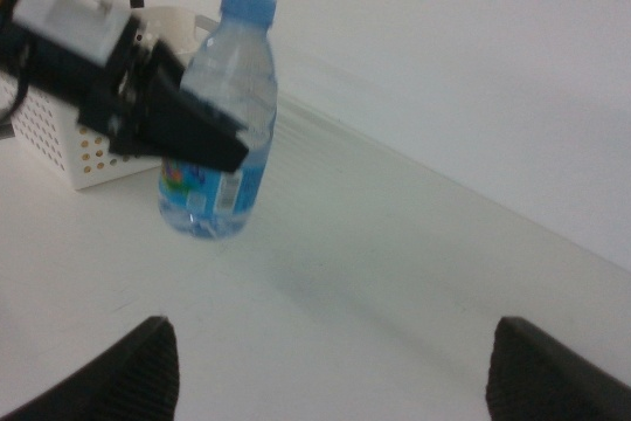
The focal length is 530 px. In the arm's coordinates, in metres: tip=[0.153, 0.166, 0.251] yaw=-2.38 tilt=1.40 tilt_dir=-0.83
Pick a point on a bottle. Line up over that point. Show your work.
Bottle: at (230, 84)
Spot straight below the gripper: below the image
Error right in the image ≈ -0.052 m
Error up in the image ≈ 0.217 m
Image right, in the arm's axes = (cos(yaw), sin(yaw)) = (cos(-2.38), sin(-2.38)) = (-0.724, -0.690)
Image up, in the arm's axes = (-sin(yaw), cos(yaw)) = (0.690, -0.724)
Move = error right * image right + error up * image up = -0.052 * (-0.724, -0.690) + 0.217 * (0.690, -0.724) = (0.187, -0.121) m
New position = tip + move = (0.153, 0.166) + (0.187, -0.121) = (0.340, 0.045) m
Length of the move = sqrt(0.187^2 + (-0.121)^2) = 0.223 m
Lined up already (within 0.02 m)? 0.223 >= 0.02, so no
